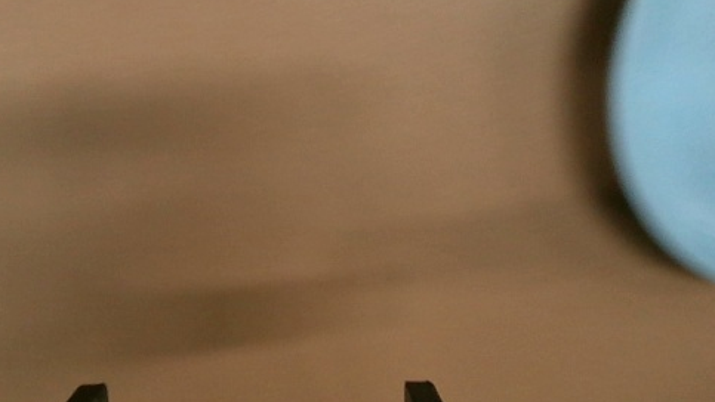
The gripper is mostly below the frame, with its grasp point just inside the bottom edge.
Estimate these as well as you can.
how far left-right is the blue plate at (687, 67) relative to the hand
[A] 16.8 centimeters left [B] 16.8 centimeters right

[B]

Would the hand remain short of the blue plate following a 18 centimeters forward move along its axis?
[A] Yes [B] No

[B]

